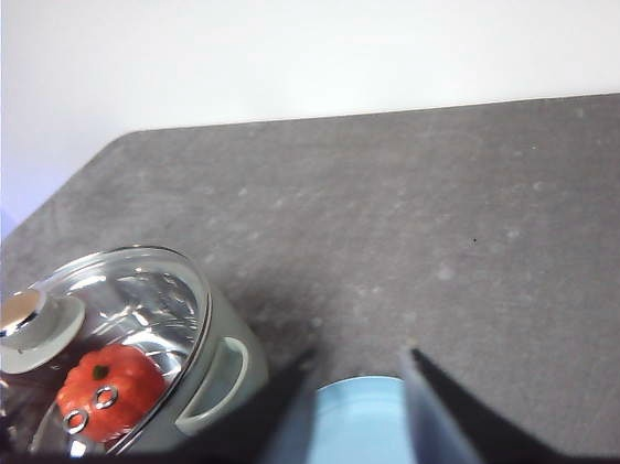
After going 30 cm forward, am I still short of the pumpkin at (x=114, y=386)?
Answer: No
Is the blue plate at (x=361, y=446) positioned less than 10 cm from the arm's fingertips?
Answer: No
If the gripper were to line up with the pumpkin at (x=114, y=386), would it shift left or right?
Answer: Easy: left.
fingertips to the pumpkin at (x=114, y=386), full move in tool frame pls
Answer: Move 19.6 cm left, 16.3 cm down and 22.0 cm forward.
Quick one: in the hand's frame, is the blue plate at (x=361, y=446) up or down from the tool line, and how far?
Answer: Shift 22.4 cm down.
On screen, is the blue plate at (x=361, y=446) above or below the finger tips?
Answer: In the picture, the blue plate at (x=361, y=446) is below the finger tips.
